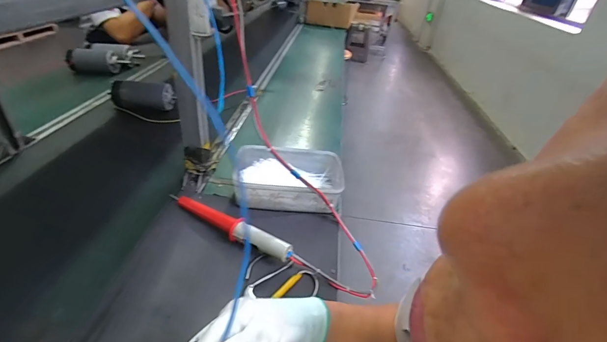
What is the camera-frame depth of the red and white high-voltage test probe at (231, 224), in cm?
57.8
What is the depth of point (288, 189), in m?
0.651
